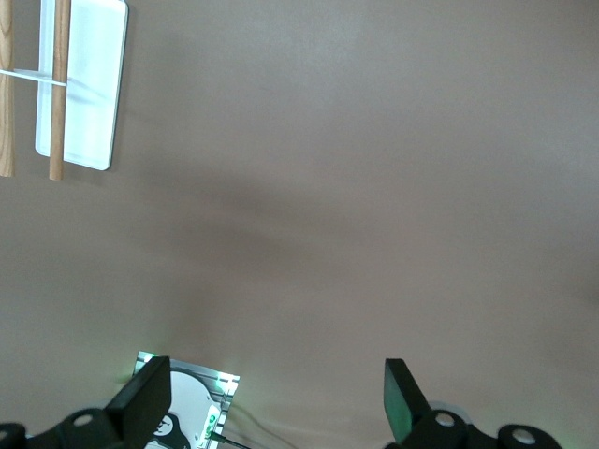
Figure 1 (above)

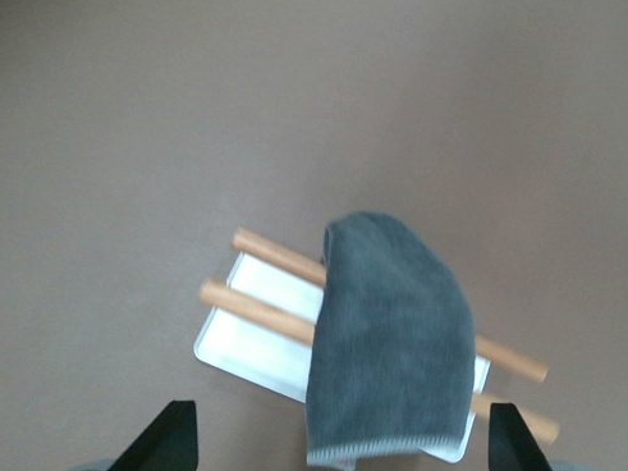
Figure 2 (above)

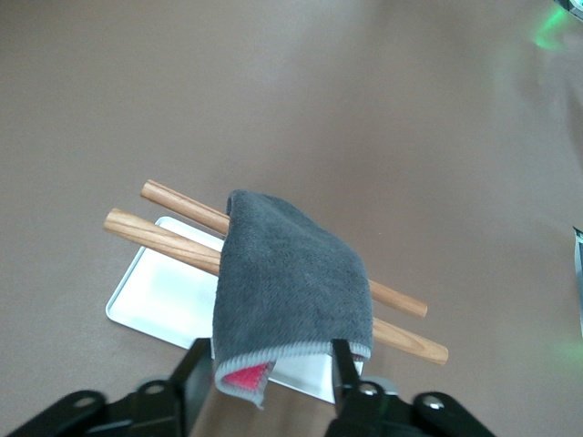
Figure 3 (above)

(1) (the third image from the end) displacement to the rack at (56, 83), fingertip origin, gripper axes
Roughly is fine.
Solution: left 273 mm; up 207 mm; forward 268 mm
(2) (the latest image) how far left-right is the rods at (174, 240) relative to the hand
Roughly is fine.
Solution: left 62 mm
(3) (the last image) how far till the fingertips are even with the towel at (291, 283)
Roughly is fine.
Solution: 35 mm
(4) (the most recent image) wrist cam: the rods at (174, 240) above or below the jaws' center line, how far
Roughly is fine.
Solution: up 47 mm
